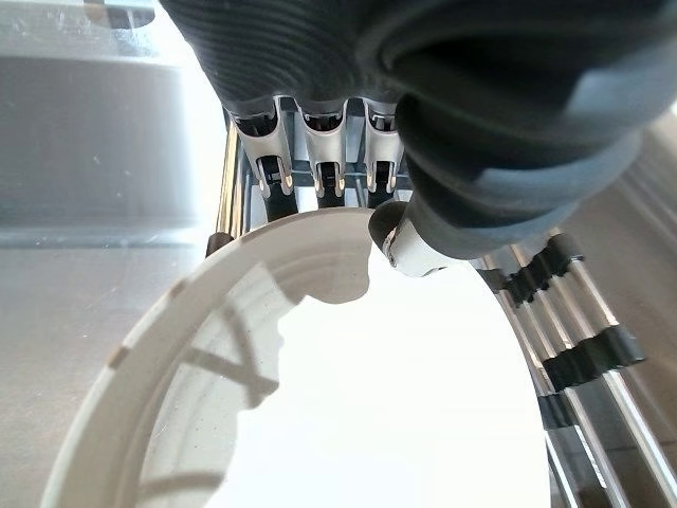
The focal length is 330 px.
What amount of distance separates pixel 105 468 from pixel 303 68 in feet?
0.381

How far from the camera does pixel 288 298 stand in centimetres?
13.8

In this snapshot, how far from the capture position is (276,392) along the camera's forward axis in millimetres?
136

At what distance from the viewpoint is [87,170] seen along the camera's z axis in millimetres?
271

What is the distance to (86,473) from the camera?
85 millimetres

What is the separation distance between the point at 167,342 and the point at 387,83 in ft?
0.322

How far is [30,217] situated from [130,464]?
1.028ft

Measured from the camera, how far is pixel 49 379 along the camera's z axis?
265mm

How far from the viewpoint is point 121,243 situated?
322mm

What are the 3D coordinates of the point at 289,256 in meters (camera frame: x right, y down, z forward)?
(-0.023, -0.007, 0.135)

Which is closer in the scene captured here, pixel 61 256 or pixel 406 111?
pixel 406 111

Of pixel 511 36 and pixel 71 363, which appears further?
pixel 71 363

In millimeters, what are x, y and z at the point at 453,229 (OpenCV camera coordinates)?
(22, -9, 67)

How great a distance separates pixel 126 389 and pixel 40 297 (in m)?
0.281

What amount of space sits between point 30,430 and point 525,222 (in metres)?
0.354

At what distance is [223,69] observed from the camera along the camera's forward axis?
79 mm

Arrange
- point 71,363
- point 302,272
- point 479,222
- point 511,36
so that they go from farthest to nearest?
1. point 71,363
2. point 302,272
3. point 479,222
4. point 511,36

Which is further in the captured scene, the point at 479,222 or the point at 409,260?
the point at 409,260

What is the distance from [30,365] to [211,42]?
1.061ft

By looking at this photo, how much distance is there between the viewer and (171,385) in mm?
112

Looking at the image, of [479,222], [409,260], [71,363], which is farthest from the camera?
[71,363]

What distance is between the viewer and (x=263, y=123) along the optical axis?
118 mm

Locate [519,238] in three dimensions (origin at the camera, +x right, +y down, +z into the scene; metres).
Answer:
(0.034, -0.007, 0.065)
